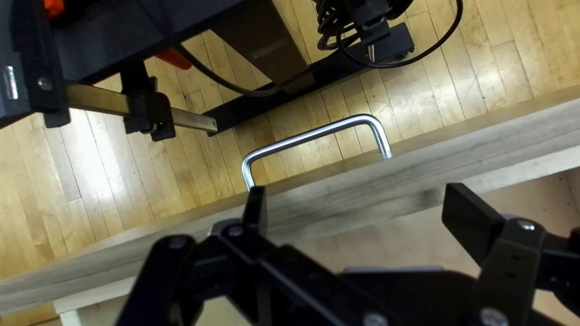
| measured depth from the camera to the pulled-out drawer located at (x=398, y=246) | 0.270 meters |
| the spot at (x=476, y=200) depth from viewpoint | 0.137 meters |
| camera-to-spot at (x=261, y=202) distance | 0.139 meters |
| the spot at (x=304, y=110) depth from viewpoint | 0.959 meters |
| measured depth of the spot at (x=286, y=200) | 0.170 meters |
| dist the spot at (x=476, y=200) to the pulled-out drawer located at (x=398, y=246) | 0.144 meters |
